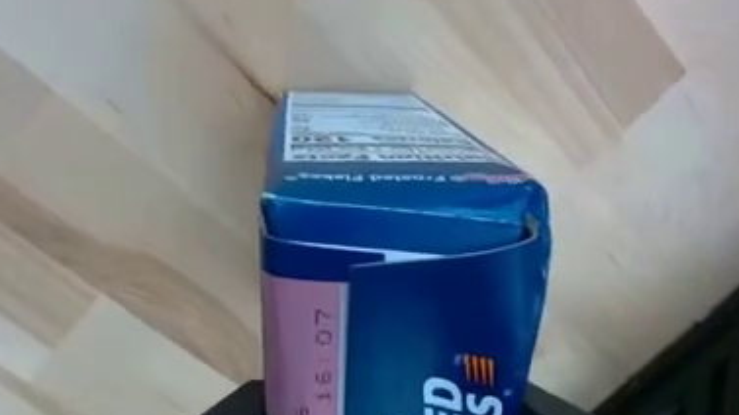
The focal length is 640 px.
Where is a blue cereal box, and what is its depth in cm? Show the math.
Position in the image: (404, 214)
Opposite edges: (265, 356), (532, 356)
Size in pixels = 532 - 265 = 267 px
Physical size: about 3.8 cm
Depth = focal length * physical size / size in pixels = 640 * 3.8 / 267 = 9.1 cm
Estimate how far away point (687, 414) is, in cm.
22.9
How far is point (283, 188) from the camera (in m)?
0.085
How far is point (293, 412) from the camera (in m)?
0.093
